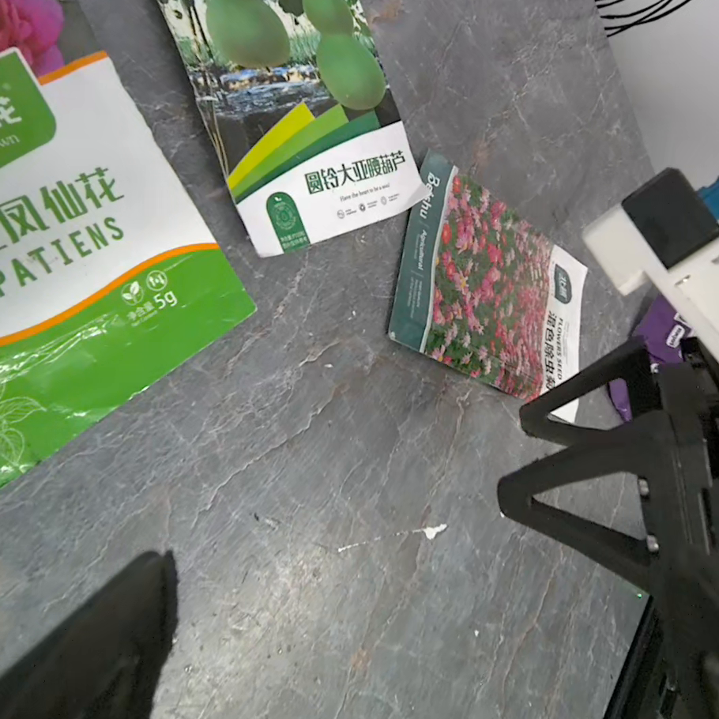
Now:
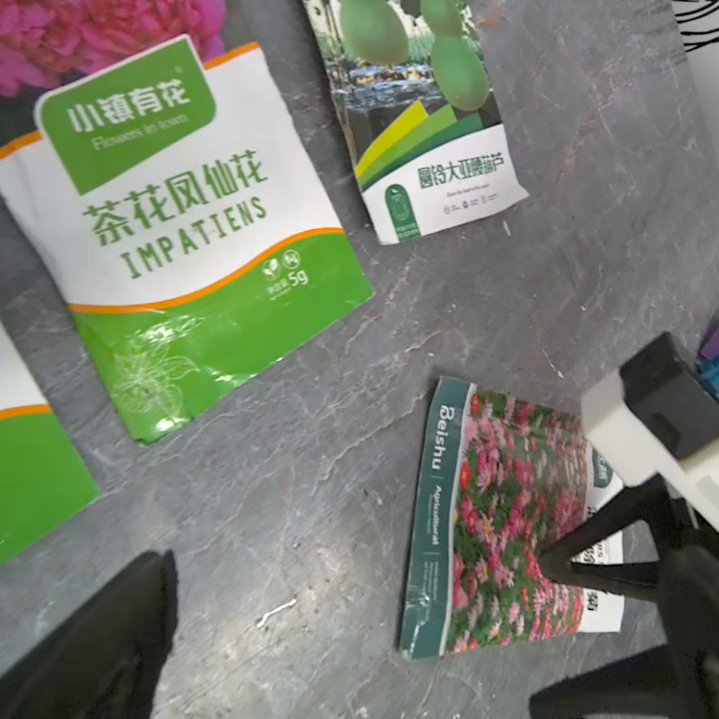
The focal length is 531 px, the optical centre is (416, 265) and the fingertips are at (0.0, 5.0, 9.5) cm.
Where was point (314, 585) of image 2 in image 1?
[197, 622]
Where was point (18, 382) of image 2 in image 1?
out of view
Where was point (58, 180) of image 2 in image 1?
out of view
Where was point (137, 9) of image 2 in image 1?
out of view
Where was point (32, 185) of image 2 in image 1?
out of view
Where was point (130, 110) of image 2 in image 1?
out of view
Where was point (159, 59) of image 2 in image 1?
out of view
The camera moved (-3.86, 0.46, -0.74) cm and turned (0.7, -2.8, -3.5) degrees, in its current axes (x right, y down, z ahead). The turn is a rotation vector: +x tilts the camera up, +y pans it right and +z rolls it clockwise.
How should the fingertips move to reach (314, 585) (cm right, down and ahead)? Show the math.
In image 1: (197, 622)
Lens distortion: small
With the camera's turn undone = (197, 622) rotated by (-0.7, 2.8, 3.5) degrees = (204, 611)
Shift in x = 204 - 314 = -110 px
Pixels from centre = 204 - 416 = -212 px
Depth = (focal length * move right - pixels from centre * move ahead) / shift = (531 * (-3.86) - (-212) * (-0.74)) / (-110) = (-2049.66 - 156.88) / (-110) = -2206.54 / (-110) = 20.1 cm
Right of the camera ~ -3.9 cm
Down from the camera ~ 11.4 cm
Offset = (right, down, depth) - fingertips = (-3.9, 11.4, 20.1) - (0.0, 5.0, 9.5) = (-3.9, 6.4, 10.6) cm
Between the fingers? no
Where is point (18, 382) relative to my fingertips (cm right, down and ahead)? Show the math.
In image 1: out of view, so can't triangulate
Estimated depth ~ 15.1 cm
Right of the camera ~ -11.3 cm
Down from the camera ~ 3.1 cm
Offset = (right, down, depth) - fingertips = (-11.3, 3.1, 15.1) - (0.0, 5.0, 9.5) = (-11.3, -1.9, 5.6) cm
Between the fingers? no
